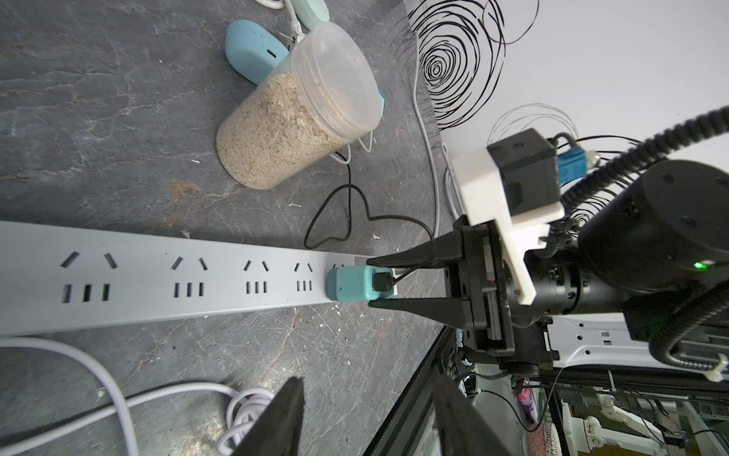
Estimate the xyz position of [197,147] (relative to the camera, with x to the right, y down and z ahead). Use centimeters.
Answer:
(-12.9, -5.8, 20.9)

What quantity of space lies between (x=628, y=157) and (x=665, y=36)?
634mm

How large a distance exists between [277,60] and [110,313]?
21.6 centimetres

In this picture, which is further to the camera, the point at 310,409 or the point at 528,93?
the point at 528,93

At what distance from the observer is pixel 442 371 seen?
0.419 metres

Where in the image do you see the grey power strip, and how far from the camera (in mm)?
(152, 278), 159 mm

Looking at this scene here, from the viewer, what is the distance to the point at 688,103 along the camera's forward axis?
19.29 inches

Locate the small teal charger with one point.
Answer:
[352,284]

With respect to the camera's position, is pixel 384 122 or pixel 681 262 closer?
pixel 681 262

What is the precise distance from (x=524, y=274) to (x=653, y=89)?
63.6 cm

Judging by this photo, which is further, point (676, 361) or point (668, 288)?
point (676, 361)

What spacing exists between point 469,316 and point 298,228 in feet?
0.563

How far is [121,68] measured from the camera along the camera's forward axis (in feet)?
0.597

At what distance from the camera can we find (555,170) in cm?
13.1

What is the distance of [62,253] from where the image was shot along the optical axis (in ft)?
0.434

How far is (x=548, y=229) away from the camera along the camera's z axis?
0.534 ft

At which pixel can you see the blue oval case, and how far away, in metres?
[253, 53], 0.232 metres

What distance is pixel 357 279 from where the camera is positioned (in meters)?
0.231

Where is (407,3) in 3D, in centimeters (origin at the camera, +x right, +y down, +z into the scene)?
(11.8, -57.3, 73.2)

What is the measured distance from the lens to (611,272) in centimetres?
18.1
